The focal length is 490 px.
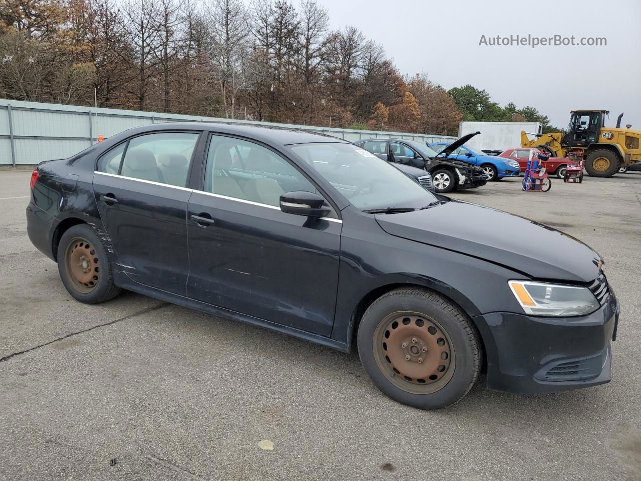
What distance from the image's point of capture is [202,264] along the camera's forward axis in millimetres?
3385

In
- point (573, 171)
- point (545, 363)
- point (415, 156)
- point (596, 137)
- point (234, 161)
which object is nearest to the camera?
point (545, 363)

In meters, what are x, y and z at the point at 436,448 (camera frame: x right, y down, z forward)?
(0.58, 1.03, 2.44)

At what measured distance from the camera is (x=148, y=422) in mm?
2555

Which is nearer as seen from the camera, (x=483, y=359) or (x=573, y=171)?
(x=483, y=359)

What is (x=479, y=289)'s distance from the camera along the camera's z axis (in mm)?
2523

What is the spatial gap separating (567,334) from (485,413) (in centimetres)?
67

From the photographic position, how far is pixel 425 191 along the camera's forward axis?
3.95m

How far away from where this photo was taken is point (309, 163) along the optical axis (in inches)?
128

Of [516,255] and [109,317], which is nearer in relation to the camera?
[516,255]

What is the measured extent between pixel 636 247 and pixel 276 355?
6798 mm

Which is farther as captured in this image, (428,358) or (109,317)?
(109,317)

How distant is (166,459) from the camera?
227cm

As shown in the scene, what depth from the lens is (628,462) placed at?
237cm

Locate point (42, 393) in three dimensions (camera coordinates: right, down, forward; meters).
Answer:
(-1.57, 0.87, 2.78)

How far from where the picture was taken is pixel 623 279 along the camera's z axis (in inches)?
224

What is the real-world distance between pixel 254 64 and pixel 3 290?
123 feet

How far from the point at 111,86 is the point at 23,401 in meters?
32.2

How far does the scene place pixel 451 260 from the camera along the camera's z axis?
103 inches

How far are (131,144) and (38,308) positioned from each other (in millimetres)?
1553

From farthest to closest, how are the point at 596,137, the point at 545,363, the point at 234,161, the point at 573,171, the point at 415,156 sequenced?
the point at 596,137
the point at 573,171
the point at 415,156
the point at 234,161
the point at 545,363

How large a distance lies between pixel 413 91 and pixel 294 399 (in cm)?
6992

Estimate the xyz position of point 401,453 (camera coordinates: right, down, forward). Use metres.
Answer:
(0.40, 1.04, 2.38)
